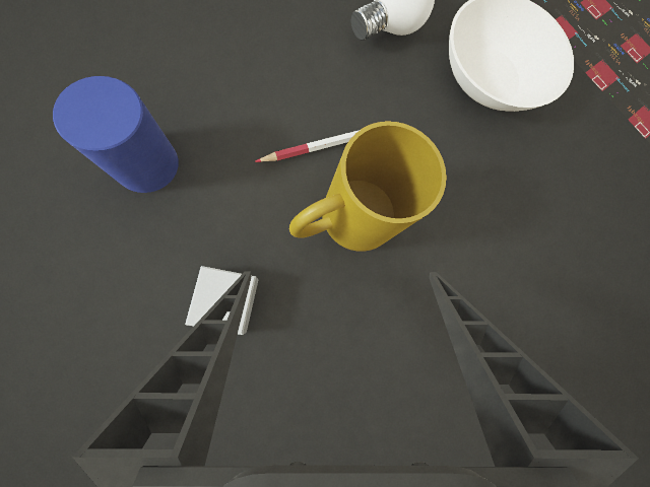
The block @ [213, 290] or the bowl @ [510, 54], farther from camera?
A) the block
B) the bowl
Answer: B
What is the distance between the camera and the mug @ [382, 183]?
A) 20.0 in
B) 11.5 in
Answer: B
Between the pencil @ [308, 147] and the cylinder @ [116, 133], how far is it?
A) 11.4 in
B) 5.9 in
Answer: B
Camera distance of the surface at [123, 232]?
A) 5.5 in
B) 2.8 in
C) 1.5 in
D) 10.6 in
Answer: D
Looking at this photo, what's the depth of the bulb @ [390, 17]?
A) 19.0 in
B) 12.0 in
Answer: B
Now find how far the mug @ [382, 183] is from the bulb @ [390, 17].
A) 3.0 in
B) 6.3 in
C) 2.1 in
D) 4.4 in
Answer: B
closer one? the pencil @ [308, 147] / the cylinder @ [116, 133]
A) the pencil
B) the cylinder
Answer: B
